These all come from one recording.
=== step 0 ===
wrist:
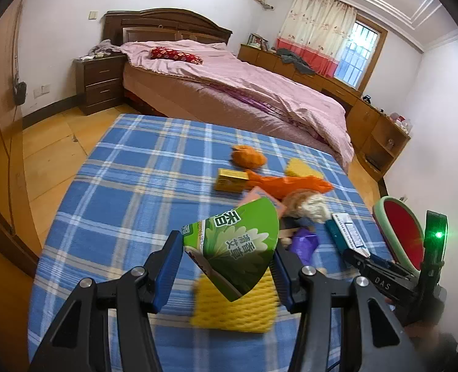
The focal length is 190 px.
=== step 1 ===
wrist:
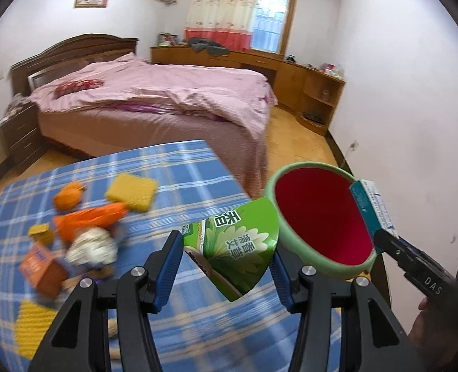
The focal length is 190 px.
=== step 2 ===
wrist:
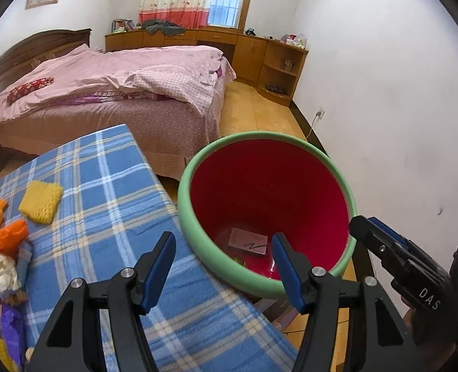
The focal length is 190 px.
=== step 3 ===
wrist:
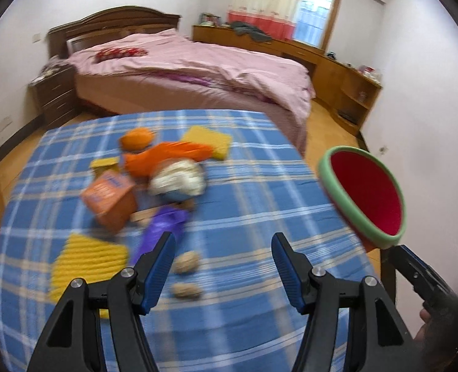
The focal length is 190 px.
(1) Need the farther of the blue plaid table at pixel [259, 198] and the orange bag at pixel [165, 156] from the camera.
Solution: The blue plaid table.
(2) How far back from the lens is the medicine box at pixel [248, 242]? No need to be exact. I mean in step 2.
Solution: Somewhere near 41 cm.
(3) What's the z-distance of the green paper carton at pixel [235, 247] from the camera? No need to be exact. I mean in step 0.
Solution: About 10 cm.
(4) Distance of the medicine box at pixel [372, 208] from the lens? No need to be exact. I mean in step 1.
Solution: 16 cm from the camera.
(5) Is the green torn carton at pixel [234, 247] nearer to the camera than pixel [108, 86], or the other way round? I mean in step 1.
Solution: The green torn carton at pixel [234, 247] is the nearer one.
